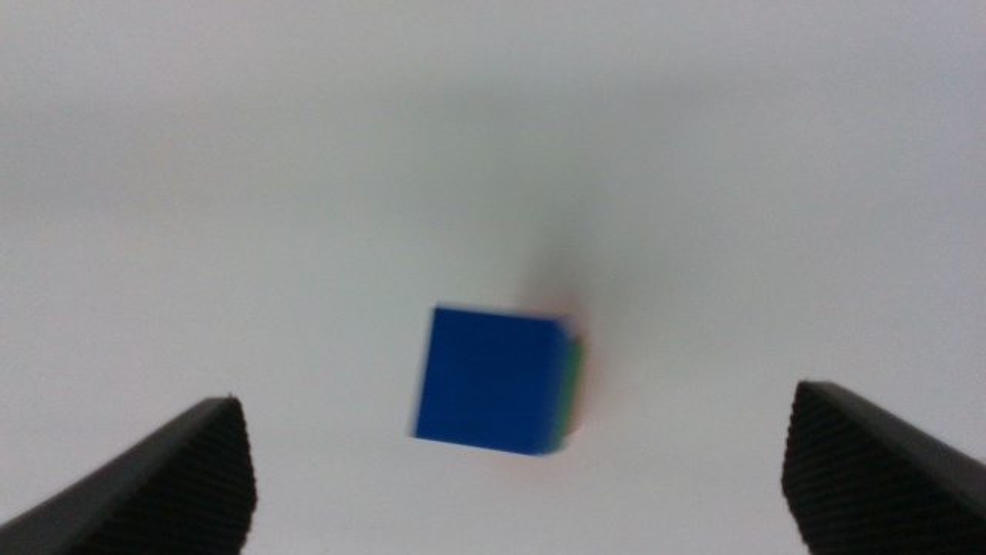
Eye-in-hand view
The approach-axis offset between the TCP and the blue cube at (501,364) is 14.7 cm.
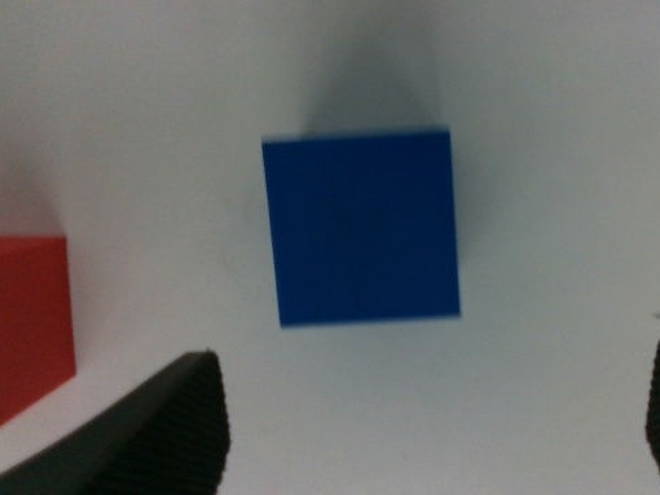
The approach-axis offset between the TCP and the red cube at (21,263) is 7.2 cm.
